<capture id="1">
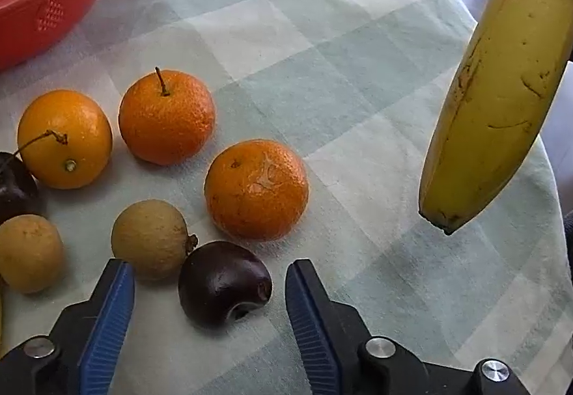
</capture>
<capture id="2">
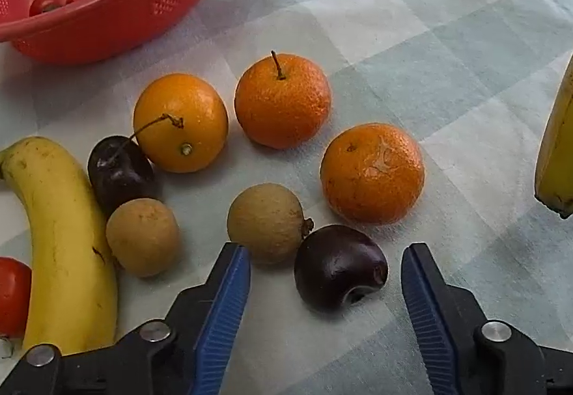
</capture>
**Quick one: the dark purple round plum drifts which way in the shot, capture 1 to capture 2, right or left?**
Right.

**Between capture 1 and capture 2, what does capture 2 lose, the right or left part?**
Right.

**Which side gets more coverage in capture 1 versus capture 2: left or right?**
Right.

